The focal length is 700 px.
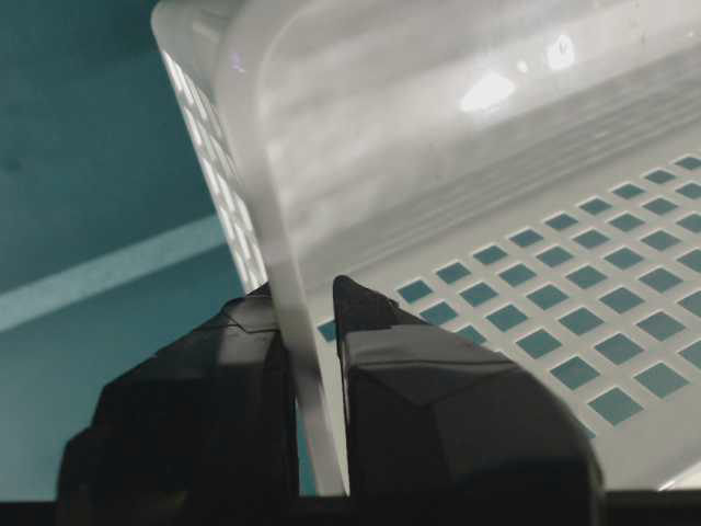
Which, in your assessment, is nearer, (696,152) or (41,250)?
(41,250)

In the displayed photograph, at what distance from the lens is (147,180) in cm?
24.4

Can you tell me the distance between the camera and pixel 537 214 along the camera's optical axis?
26.5 centimetres

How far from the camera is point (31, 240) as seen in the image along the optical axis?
0.233m

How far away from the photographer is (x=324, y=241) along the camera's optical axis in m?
0.256

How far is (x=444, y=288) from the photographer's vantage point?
0.808 ft

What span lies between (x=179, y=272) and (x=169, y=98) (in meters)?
0.065

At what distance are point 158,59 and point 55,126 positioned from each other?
0.040 m

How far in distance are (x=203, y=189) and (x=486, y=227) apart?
10.6 centimetres

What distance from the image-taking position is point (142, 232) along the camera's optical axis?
0.250 m

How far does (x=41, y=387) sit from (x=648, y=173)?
0.247 metres

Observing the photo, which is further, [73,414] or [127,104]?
[73,414]

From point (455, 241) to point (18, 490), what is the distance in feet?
0.640

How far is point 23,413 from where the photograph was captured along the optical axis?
0.256 m

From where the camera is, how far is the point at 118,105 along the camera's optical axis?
0.756ft

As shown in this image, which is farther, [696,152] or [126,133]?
[696,152]

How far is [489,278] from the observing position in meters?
0.248

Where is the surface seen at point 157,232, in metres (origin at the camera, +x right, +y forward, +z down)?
(-0.065, 0.253, -0.010)

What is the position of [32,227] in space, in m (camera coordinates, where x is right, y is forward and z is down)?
(-0.102, 0.232, -0.011)

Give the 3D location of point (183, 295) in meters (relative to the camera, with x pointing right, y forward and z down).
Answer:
(-0.059, 0.268, 0.014)
